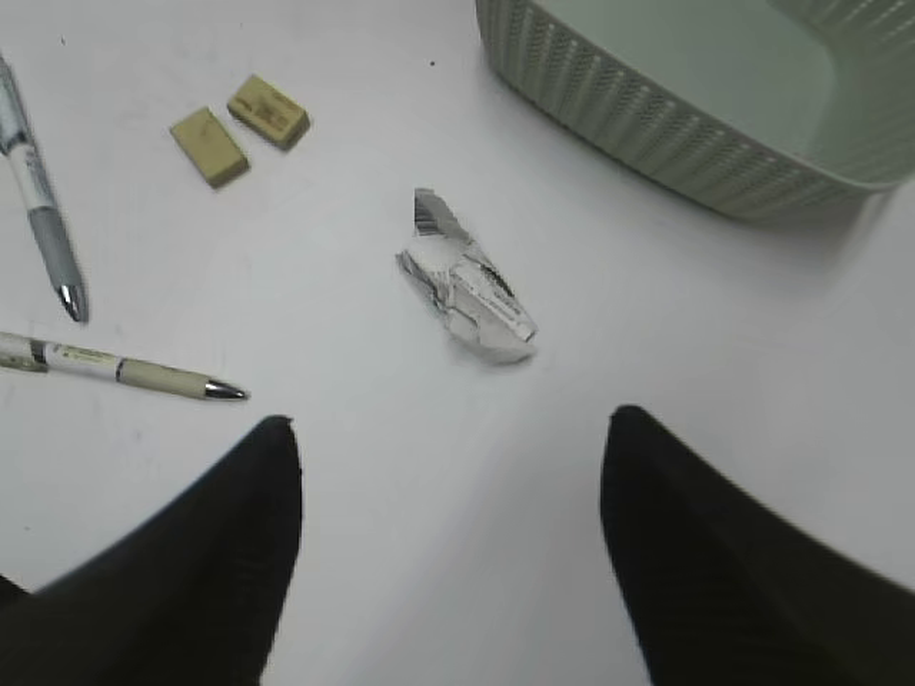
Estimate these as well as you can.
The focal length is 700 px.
Operator: From the fingertips, how far forward (along the gripper axis) is the waste paper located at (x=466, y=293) (cm)? Tell me briefly.
Robot: Around 21.1 cm forward.
Operator: Which way and how far, horizontally and vertically, to line the fingers up with the basket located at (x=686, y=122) (cm)? Tell me briefly.
Robot: You'd go 9.7 cm right and 2.7 cm up.
Operator: Is the closest approach of the TCP's axis to the waste paper within 4 cm? Reply YES or NO.
Robot: NO.
Operator: How far ahead, along the approach direction, is the basket from the gripper fingers (cm)? Tell me briefly.
Robot: Approx. 18.6 cm.
